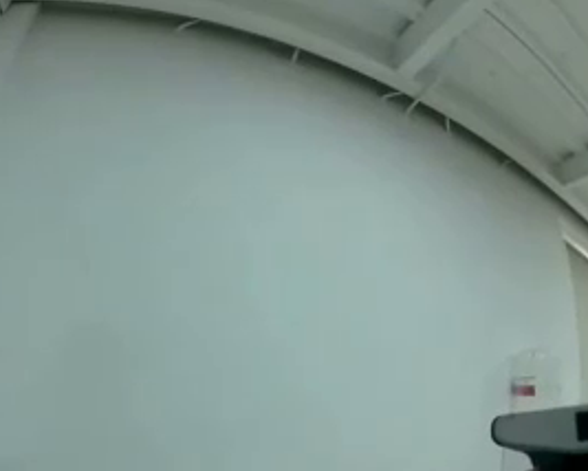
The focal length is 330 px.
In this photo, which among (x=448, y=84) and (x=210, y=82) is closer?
(x=210, y=82)

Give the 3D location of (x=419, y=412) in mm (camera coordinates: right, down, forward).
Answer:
(582, 722, 1313)

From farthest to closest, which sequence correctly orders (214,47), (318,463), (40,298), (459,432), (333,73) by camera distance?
(333,73) → (214,47) → (459,432) → (318,463) → (40,298)

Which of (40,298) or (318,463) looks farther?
(318,463)

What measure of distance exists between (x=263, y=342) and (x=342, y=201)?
0.73 meters

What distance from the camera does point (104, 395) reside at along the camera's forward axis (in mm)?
779

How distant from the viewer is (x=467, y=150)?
7.556 feet

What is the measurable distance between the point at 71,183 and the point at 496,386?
2.20m

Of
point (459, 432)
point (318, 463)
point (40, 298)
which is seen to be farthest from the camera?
point (459, 432)

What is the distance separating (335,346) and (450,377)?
26.91 inches

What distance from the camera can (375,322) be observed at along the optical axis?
136.1 centimetres

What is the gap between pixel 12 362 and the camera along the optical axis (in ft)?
2.24

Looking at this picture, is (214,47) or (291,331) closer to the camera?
(291,331)

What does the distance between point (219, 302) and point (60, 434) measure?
665 millimetres

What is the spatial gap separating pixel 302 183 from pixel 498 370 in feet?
4.75

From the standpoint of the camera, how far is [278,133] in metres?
1.51

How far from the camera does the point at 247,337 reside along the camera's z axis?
1073 mm

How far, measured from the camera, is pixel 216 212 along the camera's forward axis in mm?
1209

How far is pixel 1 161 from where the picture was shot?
0.90 meters

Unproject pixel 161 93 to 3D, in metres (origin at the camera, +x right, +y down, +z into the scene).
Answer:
(-0.504, -0.610, 1.321)

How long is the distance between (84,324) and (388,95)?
1.98 m

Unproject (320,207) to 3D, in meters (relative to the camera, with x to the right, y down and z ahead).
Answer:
(0.109, -0.114, 1.446)

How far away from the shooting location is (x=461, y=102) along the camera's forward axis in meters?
2.10
